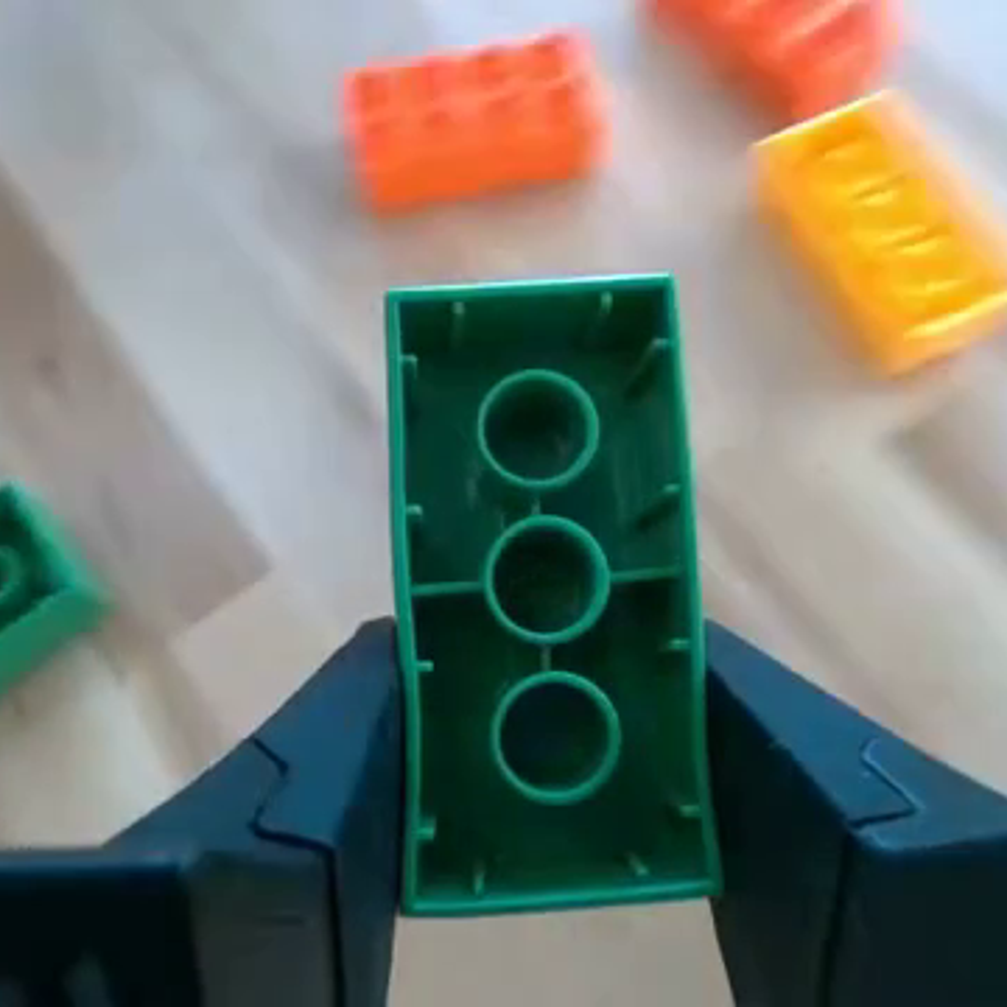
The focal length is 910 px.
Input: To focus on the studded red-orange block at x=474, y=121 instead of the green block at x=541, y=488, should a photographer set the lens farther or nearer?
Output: farther
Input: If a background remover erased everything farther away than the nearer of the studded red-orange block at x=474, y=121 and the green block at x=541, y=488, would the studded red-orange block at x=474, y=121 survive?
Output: no
